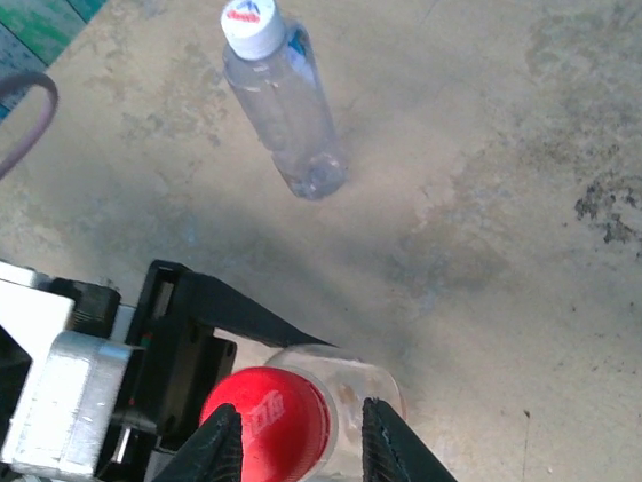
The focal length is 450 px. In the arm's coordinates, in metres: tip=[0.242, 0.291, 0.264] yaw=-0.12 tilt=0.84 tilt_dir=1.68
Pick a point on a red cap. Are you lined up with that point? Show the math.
Red cap: pixel (286, 424)
Going straight down, the gripper lands at: (316, 424)
Offset right in the image: about -0.007 m
Offset up in the image: about 0.000 m
Image right, in the arm's axes = (cos(yaw), sin(yaw)) = (cos(-0.12), sin(-0.12)) = (0.993, -0.120)
Image up, in the arm's axes = (-sin(yaw), cos(yaw)) = (0.120, 0.993)
Move = offset right * image right + offset up * image up = -0.007 * (0.993, -0.120) + 0.000 * (0.120, 0.993) = (-0.007, 0.001) m
Target = tip + move = (0.242, 0.291) + (-0.007, 0.001) = (0.235, 0.292) m
Distance to move = sqrt((-0.007)^2 + 0.001^2) = 0.007 m
Lined up (within 0.02 m)? 0.007 < 0.02, so yes
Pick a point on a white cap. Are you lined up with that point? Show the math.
White cap: pixel (253, 25)
Going straight down, the gripper lands at: (316, 424)
Offset right in the image: about -0.044 m
Offset up in the image: about 0.199 m
Image right, in the arm's axes = (cos(yaw), sin(yaw)) = (cos(-0.12), sin(-0.12)) = (0.993, -0.120)
Image up, in the arm's axes = (-sin(yaw), cos(yaw)) = (0.120, 0.993)
Move = offset right * image right + offset up * image up = -0.044 * (0.993, -0.120) + 0.199 * (0.120, 0.993) = (-0.020, 0.203) m
Target = tip + move = (0.242, 0.291) + (-0.020, 0.203) = (0.222, 0.494) m
Distance to move = sqrt((-0.020)^2 + 0.203^2) = 0.204 m
Lined up (within 0.02 m)? 0.204 >= 0.02, so no
